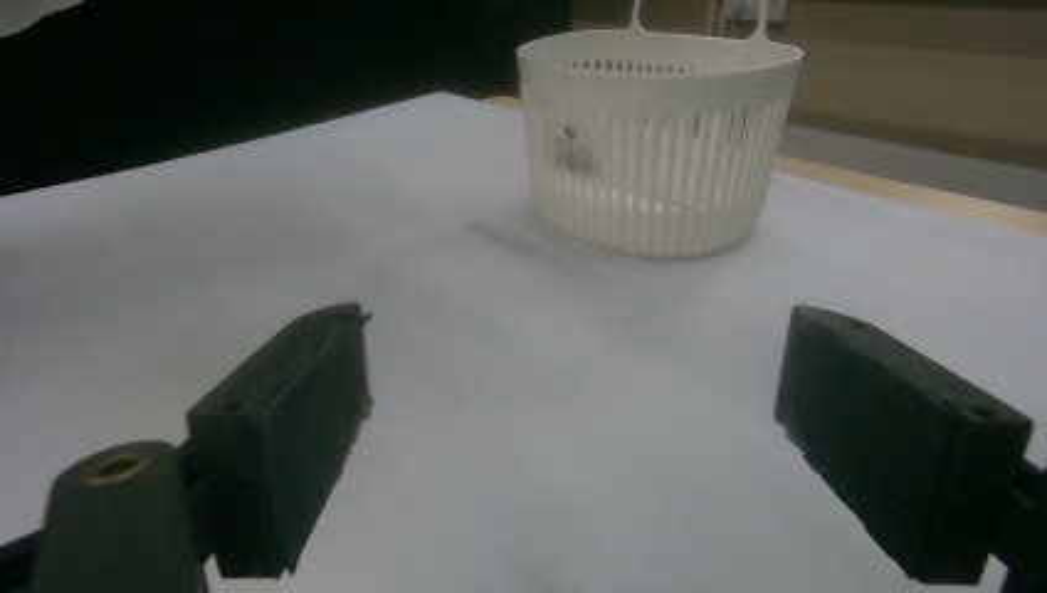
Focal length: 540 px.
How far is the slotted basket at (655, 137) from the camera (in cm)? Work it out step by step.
Real size ≈ 13.8 cm
Opposite edges: (524, 129), (781, 129)
Size in the image = 781 − 524 = 257 px
Distance = focal length × real size / size in the image = 540 × 13.8 / 257 = 29.0 cm
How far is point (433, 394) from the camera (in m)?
0.227
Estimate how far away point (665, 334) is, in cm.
25.2
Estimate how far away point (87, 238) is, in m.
0.354
